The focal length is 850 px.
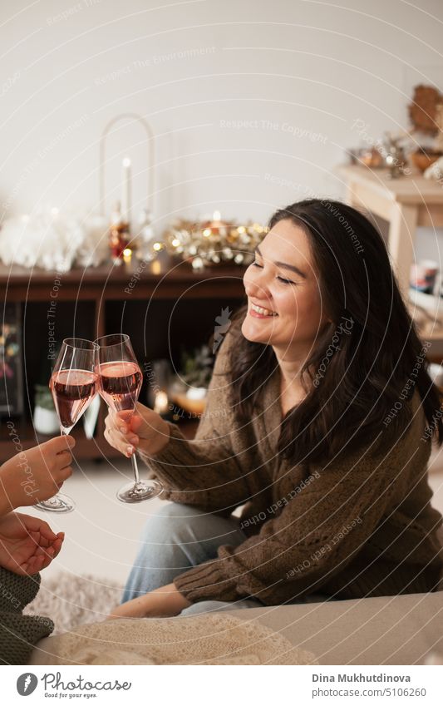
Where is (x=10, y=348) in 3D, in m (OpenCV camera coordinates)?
(-0.51, -0.01, 2.05)

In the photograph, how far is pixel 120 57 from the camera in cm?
190

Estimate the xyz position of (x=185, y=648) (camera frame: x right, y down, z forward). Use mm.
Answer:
(-44, 361, 1045)

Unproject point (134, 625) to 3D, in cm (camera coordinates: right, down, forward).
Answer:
(-11, 34, 105)

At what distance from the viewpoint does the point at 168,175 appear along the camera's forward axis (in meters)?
2.20

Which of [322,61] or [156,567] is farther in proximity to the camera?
[322,61]

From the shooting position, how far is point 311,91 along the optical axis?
1.88 meters

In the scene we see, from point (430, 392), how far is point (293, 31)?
90 cm

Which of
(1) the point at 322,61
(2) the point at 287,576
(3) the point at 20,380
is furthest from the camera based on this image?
(3) the point at 20,380

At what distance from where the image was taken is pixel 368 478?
1.14 meters

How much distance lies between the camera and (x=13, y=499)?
949mm

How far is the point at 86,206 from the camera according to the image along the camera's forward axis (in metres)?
2.19

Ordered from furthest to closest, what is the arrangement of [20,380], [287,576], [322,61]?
[20,380] → [322,61] → [287,576]

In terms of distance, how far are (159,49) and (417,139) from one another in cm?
73

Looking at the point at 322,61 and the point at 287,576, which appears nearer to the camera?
the point at 287,576

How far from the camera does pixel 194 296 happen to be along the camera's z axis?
188cm

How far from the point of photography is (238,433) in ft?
4.41

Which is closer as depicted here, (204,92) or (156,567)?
(156,567)

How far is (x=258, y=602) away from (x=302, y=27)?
1254 mm

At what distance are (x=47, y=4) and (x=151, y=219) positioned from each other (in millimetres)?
592

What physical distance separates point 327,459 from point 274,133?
106 cm

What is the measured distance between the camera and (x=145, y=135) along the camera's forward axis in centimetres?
215

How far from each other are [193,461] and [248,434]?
0.10 meters
